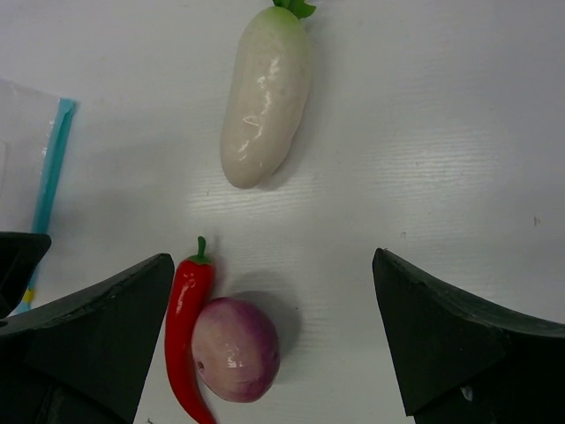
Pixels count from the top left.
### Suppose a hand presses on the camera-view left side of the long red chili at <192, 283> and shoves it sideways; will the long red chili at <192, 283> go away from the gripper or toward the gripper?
toward the gripper

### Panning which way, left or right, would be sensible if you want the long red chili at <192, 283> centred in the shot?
left

